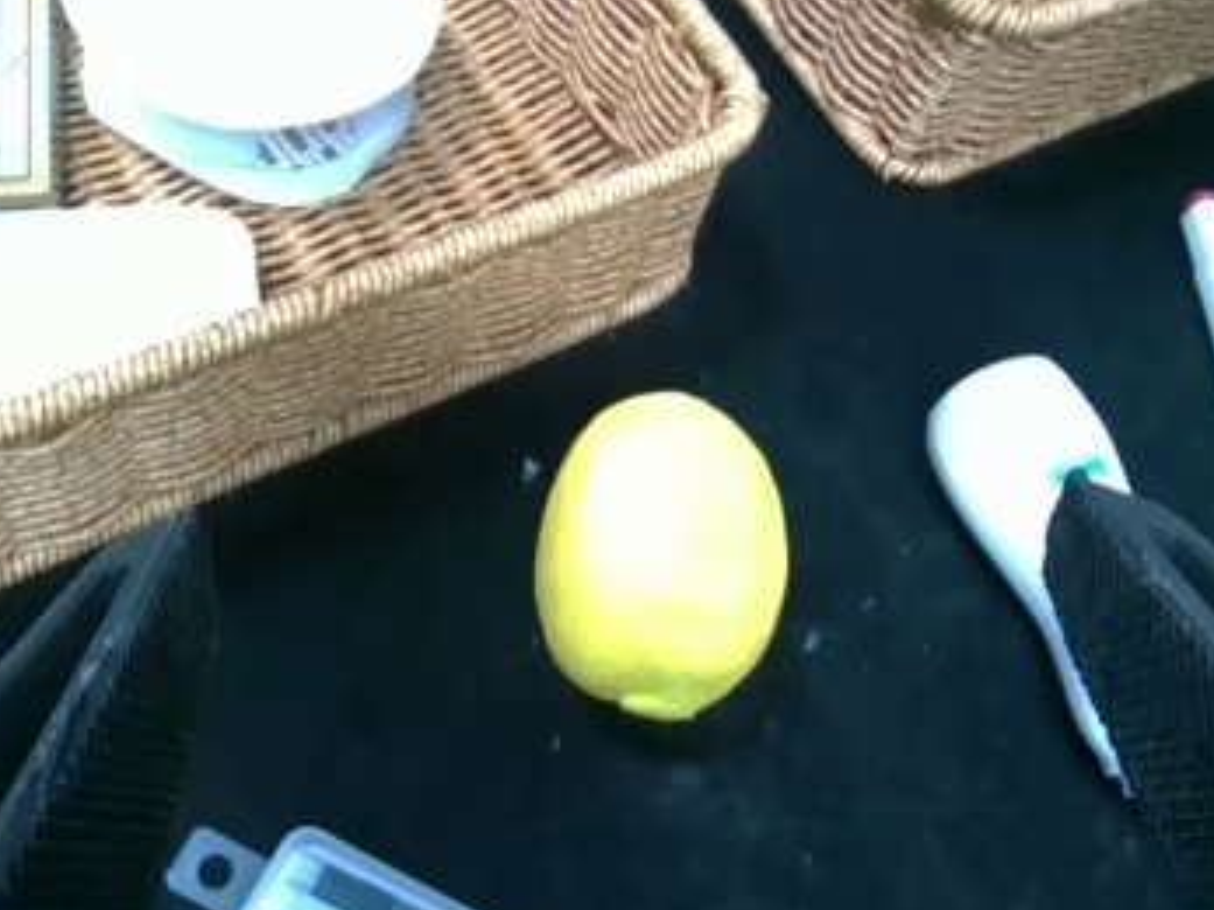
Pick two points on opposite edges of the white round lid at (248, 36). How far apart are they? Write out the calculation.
Actual size ≈ 9.6 cm
Endpoints: (82, 36), (435, 36)
Apparent size = 435 - 82 = 353 px
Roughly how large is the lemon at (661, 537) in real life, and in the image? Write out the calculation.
Actual size ≈ 7.8 cm
Endpoints: (661, 393), (661, 719)
Apparent size = 719 - 393 = 326 px
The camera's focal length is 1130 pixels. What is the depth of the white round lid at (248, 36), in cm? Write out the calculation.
Distance = focal length · actual size / apparent size = 1130 · 9.6 / 353 = 30.7 cm
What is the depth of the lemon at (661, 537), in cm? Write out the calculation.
Distance = focal length · actual size / apparent size = 1130 · 7.8 / 326 = 27.0 cm
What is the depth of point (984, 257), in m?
0.38
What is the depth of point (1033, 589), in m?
0.32
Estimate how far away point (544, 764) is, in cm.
28.5
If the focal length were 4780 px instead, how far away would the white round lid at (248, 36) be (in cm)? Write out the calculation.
Distance = focal length · actual size / apparent size = 4780 · 9.6 / 353 = 130.0 cm
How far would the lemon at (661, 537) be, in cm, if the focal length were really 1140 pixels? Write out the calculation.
Distance = focal length · actual size / apparent size = 1140 · 7.8 / 326 = 27.3 cm
